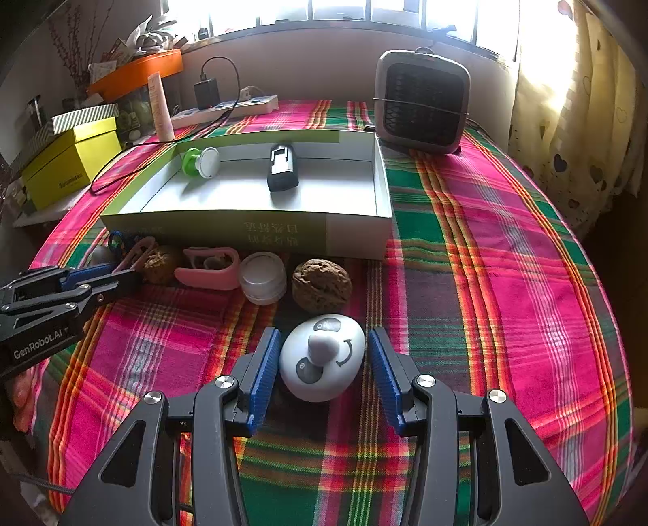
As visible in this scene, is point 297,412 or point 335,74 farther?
point 335,74

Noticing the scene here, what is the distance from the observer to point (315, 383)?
0.097 metres

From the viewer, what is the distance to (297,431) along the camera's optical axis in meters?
0.098

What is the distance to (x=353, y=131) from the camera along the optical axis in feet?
0.736

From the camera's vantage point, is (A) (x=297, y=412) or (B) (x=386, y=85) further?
(B) (x=386, y=85)

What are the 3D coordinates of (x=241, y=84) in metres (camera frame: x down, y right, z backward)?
(-0.497, -0.213, -0.499)

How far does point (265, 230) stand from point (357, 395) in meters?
0.106

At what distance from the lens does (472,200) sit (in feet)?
0.694

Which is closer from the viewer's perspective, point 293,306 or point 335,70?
point 293,306

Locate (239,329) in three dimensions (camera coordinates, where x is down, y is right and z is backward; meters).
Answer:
(0.033, -0.046, -0.132)

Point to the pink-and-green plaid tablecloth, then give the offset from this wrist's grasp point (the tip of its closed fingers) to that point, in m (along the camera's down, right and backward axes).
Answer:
(506,251), offset (-0.053, 0.153, -0.038)

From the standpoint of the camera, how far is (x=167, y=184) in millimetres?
239

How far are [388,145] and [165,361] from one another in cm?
32.1

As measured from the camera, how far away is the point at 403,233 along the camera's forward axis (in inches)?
7.02

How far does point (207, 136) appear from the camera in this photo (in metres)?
0.344

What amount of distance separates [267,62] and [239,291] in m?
0.628

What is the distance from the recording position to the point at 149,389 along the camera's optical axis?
105 mm

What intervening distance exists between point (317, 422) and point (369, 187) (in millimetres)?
190
